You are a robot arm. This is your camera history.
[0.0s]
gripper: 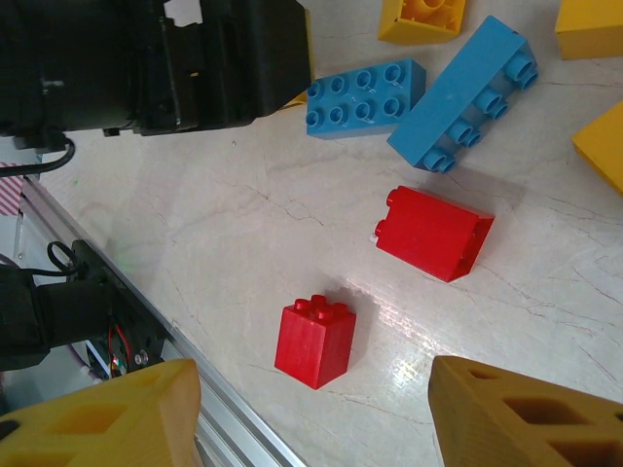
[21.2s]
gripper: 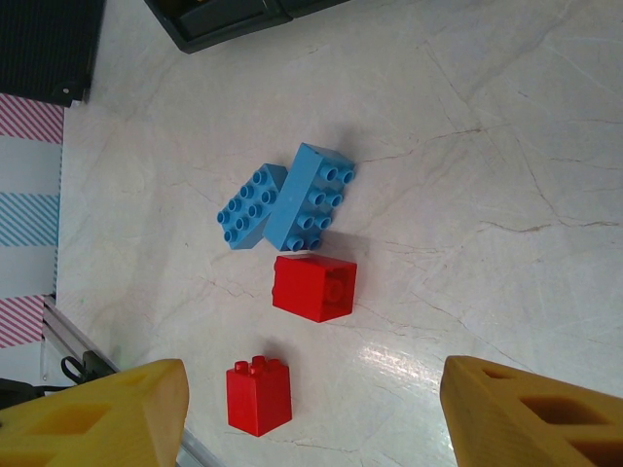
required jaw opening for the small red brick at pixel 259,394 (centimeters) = 4.4
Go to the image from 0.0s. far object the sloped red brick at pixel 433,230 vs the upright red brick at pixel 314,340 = upright red brick
